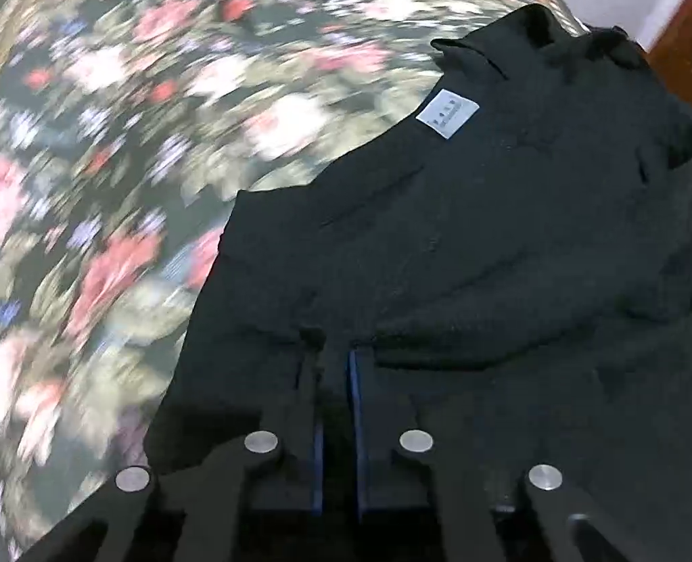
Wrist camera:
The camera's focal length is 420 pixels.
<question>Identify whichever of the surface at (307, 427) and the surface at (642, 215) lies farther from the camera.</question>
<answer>surface at (642, 215)</answer>
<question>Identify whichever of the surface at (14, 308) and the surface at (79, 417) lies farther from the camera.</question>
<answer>surface at (14, 308)</answer>
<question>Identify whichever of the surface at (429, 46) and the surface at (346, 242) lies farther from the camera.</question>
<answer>surface at (429, 46)</answer>
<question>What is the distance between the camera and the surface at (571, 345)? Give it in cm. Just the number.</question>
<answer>12.9</answer>
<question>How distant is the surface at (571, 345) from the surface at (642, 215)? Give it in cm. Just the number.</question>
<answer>7.6</answer>
